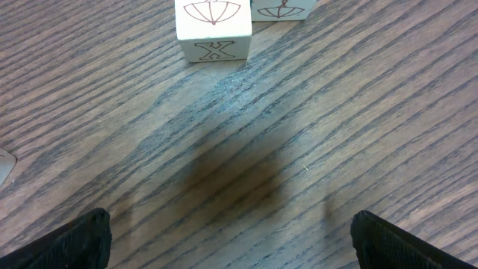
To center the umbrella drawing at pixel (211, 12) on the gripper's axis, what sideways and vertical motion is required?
left by 0.010 m; up by 0.075 m

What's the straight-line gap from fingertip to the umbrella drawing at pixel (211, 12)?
0.082 m

